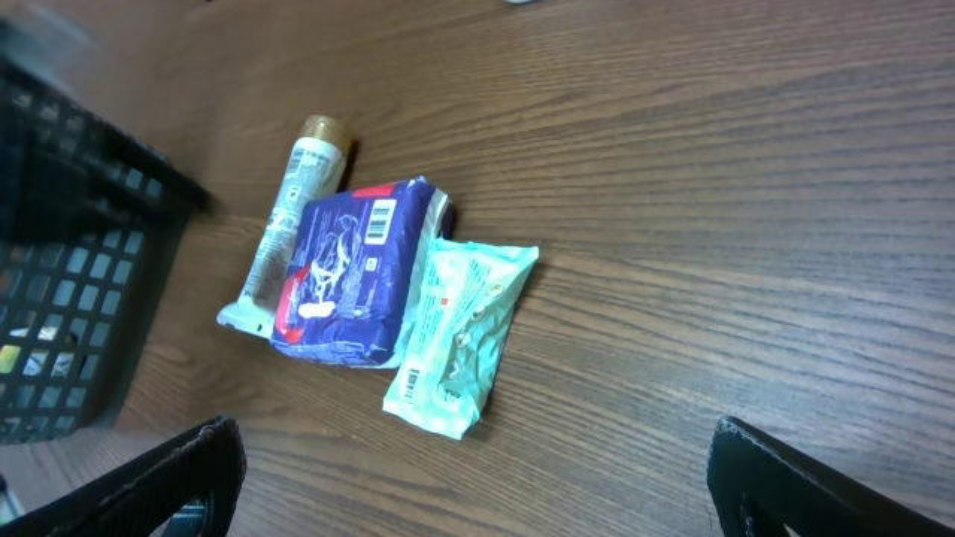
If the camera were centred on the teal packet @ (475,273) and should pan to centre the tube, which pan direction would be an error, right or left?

right

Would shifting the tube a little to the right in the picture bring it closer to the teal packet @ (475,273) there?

yes

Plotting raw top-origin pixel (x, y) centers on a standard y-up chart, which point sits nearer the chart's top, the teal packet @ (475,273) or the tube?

the teal packet

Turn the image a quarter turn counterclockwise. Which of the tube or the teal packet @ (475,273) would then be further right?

the teal packet

